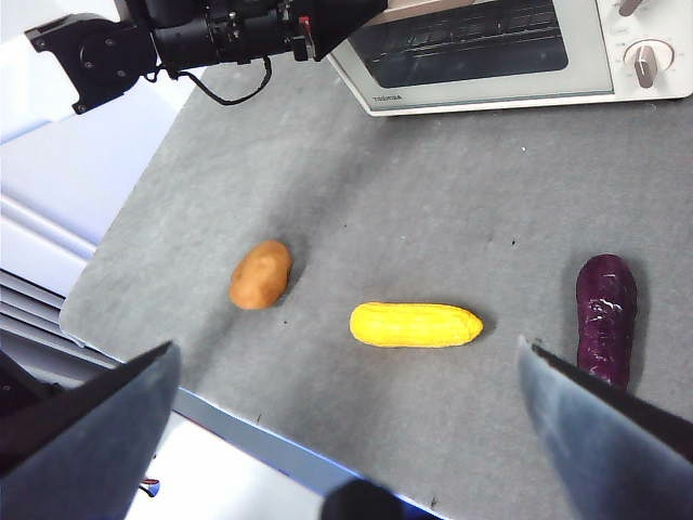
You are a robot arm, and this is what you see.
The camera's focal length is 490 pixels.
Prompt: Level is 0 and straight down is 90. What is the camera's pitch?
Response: 47 degrees

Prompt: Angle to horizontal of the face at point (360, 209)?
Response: 0 degrees

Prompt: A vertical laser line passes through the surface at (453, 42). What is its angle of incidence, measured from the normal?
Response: 90 degrees

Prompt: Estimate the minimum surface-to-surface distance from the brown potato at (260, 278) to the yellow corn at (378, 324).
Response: 131 mm

